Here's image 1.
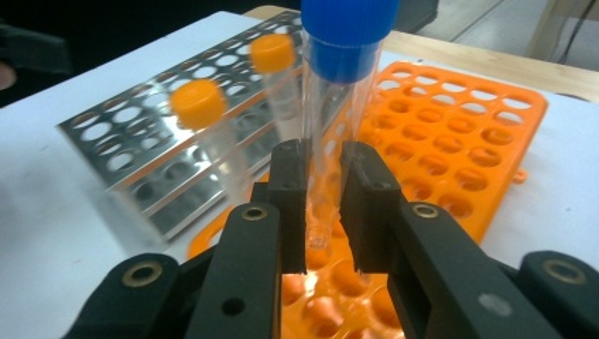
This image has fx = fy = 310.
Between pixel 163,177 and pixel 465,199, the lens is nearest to pixel 465,199.
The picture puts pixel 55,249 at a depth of 0.239 m.
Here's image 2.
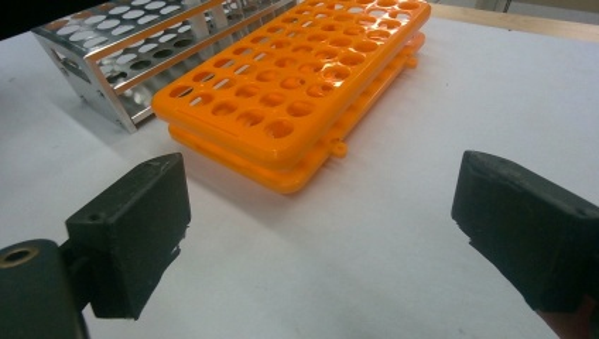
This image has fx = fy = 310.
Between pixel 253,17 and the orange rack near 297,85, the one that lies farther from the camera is pixel 253,17.
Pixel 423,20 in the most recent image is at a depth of 0.281 m.
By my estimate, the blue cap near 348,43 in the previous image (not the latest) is 0.052 m from the camera.
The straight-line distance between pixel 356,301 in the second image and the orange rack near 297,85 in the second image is 0.145 m.
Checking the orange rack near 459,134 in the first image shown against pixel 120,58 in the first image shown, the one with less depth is the orange rack near 459,134 in the first image shown.
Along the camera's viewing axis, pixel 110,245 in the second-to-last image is 0.236 m out.
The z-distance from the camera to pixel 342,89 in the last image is 0.201 m.
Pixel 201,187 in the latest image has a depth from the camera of 0.221 m.
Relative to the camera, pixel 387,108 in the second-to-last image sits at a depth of 0.231 m.
